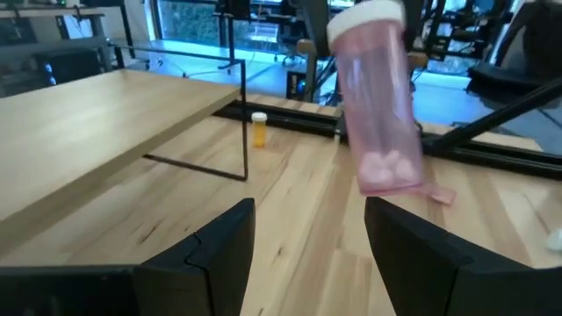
Prompt: How should the TCP move, along its own three axes, to reach the white-capped translucent pink bottle at column 378, row 115, in cm?
Response: Right: 2.0 centimeters; up: 3.8 centimeters; back: 0.6 centimeters.

